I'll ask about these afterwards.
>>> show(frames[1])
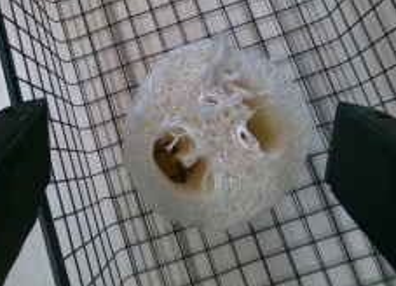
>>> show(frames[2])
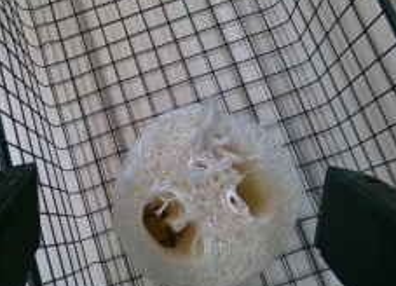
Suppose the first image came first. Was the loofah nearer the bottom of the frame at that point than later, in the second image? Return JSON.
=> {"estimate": "no"}
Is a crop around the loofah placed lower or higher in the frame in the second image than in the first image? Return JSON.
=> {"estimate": "lower"}
